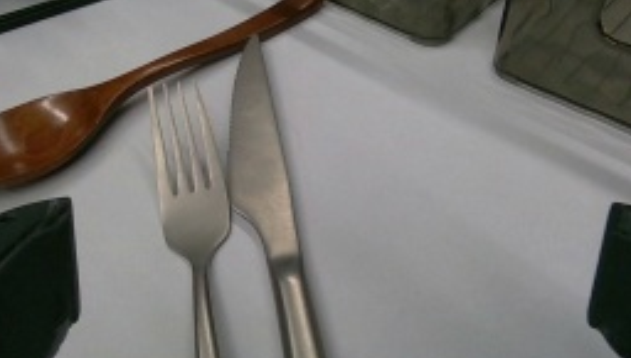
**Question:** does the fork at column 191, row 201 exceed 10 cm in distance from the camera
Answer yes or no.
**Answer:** yes

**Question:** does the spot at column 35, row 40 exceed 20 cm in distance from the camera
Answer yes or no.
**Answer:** yes

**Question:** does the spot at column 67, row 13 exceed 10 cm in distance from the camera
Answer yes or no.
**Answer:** yes

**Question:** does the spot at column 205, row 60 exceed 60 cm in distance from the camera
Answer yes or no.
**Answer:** no

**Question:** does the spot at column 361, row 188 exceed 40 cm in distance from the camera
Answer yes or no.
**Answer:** no

